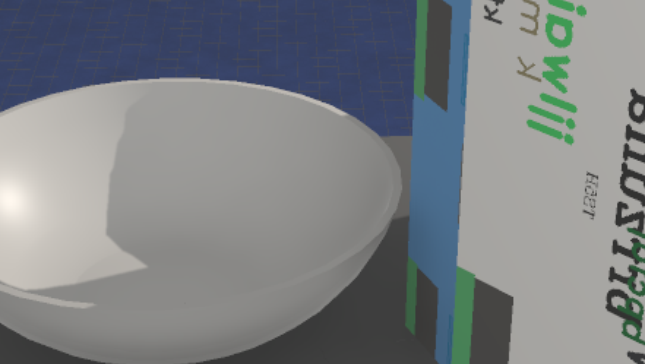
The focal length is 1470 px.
In camera coordinates, the bowl at column 158, row 215 has a depth of 23 in.
From the lens, the surface at column 173, row 168 is about 23 in away.
Taking depth into account, the surface at column 183, row 271 and the surface at column 310, row 8 are 85 in apart.
The distance between the lens and the surface at column 68, row 230 is 22 in.
The 3D distance between the surface at column 173, row 168 and the surface at column 603, row 50 comes to 12 in.
Straight-line distance, the surface at column 68, row 230 to the surface at column 470, row 192: 10 in.
Measured from the camera, the surface at column 470, row 192 is 13 in away.
